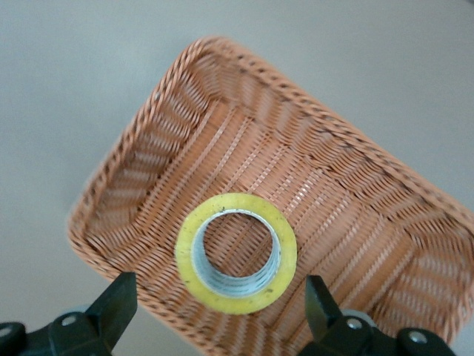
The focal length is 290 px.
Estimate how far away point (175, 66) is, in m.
0.26
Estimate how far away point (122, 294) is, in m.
0.13
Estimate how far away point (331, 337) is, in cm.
9.6
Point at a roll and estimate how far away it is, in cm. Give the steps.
Position in the image: (218, 296)
Edge pixels: (202, 202), (270, 303)
Size in the image = √((270 − 202)² + (303 − 202)²) = 122 px
Actual size ≈ 11.2 cm
Distance = focal length × actual size / size in the image = 290 × 11.2 / 122 = 26.6 cm
